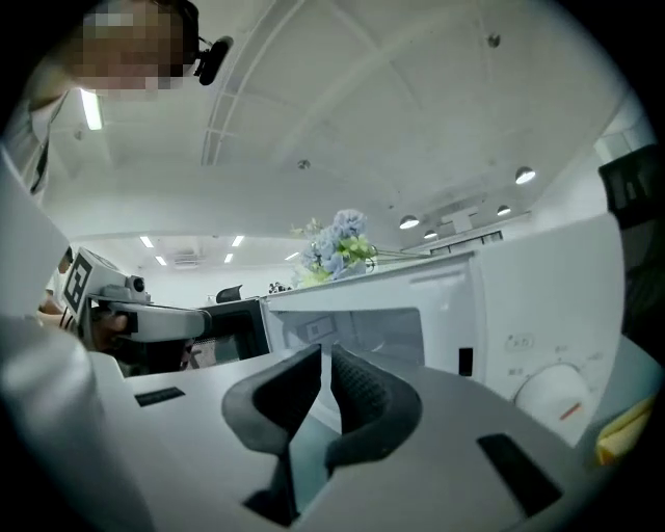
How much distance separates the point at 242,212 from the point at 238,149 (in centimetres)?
109.8

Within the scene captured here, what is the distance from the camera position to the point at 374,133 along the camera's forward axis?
7.623 ft

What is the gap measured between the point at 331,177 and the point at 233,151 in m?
2.04

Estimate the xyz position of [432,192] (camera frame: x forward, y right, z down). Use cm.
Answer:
(425.0, 321.3, -234.0)

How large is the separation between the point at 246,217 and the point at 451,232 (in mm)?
6855

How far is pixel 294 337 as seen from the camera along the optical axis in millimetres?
326

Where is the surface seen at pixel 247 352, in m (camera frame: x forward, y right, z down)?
(0.270, -0.169, 0.175)

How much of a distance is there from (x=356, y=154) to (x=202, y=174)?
112.27 inches

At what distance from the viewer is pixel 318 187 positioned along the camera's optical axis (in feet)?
11.08

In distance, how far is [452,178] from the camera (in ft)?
11.85

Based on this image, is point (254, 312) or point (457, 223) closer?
point (254, 312)

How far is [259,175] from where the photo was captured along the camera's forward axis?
8.316ft

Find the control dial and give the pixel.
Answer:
(557, 395)

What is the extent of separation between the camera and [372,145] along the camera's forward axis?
2.59 metres

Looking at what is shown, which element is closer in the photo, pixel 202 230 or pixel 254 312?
pixel 254 312

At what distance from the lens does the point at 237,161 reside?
224.9cm

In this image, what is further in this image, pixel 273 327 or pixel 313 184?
pixel 313 184

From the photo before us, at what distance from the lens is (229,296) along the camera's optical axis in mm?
1177
